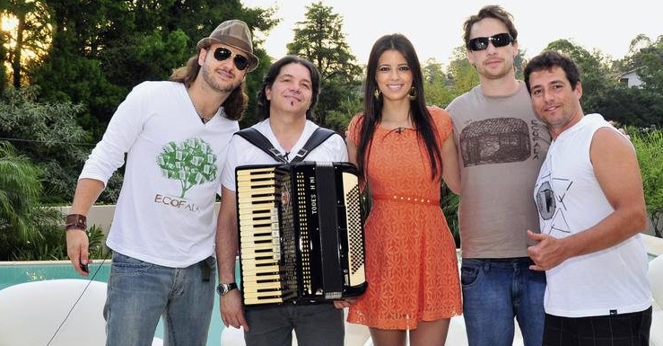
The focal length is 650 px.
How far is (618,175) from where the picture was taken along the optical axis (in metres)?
2.30

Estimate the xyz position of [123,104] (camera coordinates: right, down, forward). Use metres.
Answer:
(-0.95, -0.31, 2.99)

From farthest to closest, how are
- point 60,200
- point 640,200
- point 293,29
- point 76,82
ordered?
point 293,29, point 76,82, point 60,200, point 640,200

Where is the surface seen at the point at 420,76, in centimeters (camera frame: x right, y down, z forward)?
(40, -44, 298)

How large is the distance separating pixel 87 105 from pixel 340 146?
59.9 feet

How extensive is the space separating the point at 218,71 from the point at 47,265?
6910 mm

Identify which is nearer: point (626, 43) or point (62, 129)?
point (62, 129)

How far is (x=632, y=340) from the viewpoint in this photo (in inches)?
92.7

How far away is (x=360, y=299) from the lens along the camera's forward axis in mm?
2886

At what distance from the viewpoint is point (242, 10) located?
2514cm

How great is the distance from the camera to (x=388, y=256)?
2.84 metres

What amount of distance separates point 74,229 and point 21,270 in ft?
21.9

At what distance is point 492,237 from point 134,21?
2042 cm

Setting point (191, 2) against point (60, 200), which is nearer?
point (60, 200)

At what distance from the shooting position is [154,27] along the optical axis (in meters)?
22.3

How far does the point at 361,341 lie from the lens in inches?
166

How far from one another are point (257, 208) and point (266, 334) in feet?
1.74

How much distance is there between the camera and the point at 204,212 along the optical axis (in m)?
2.99

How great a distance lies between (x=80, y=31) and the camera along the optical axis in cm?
2019

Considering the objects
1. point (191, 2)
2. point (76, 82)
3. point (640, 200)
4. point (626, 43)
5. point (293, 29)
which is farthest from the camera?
point (626, 43)

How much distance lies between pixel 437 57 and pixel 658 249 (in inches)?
1169

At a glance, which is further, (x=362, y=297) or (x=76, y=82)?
(x=76, y=82)

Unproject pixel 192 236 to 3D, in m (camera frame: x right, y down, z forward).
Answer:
(-0.63, 0.29, 2.96)
